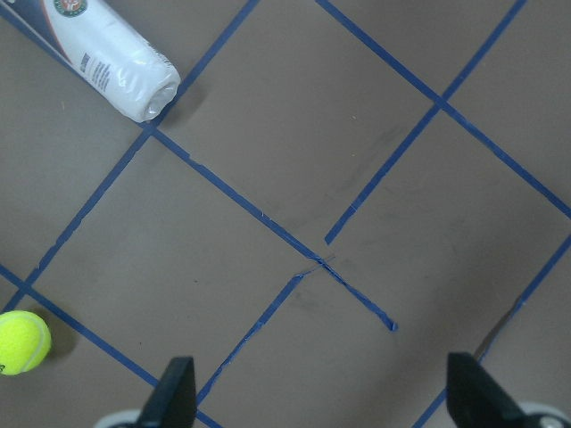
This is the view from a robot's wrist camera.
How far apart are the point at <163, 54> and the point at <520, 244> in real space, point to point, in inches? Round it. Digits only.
19
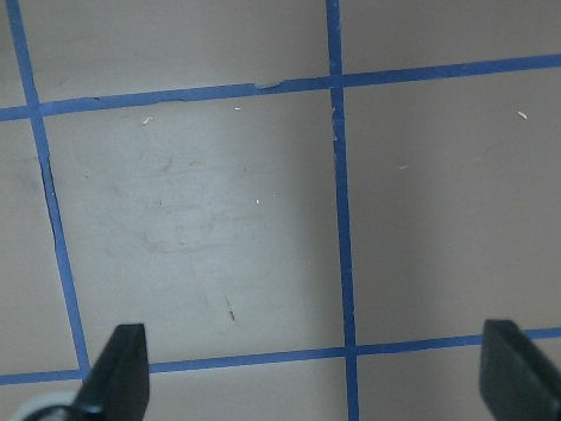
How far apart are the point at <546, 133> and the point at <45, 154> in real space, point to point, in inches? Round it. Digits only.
16
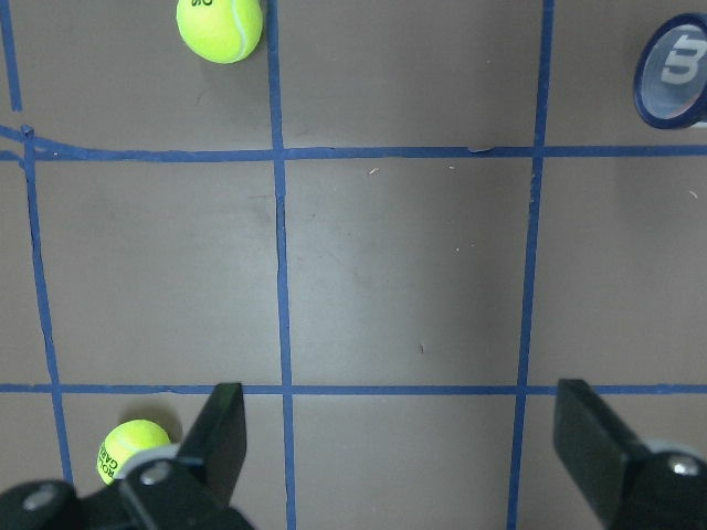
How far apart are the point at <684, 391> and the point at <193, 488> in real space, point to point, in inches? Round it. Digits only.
22
